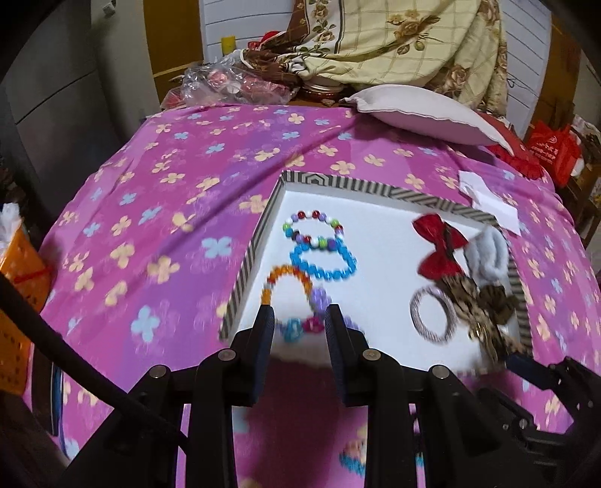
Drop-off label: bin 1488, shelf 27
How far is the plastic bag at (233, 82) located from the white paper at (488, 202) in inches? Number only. 32.6
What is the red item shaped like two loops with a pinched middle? A red bow
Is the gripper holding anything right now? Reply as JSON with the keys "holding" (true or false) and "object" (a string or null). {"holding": false, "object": null}
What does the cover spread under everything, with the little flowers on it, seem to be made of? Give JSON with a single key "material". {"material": "fabric"}
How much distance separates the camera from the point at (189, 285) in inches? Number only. 9.2
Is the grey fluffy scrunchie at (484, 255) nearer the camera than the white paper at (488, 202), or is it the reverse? grey fluffy scrunchie
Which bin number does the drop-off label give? Bin 1488
